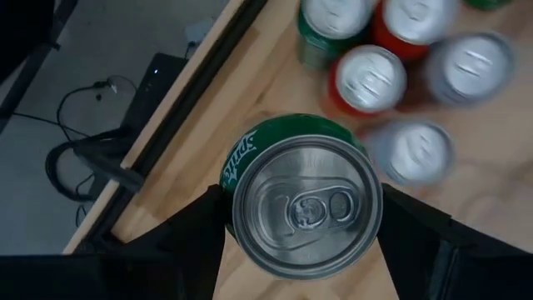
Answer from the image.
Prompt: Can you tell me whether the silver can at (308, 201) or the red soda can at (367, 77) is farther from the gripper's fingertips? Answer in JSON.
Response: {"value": "red soda can"}

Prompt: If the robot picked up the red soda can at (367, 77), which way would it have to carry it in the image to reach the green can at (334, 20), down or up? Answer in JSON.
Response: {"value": "up"}

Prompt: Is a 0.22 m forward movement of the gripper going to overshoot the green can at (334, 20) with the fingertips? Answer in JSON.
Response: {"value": true}

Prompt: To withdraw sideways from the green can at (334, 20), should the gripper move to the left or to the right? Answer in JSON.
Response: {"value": "left"}

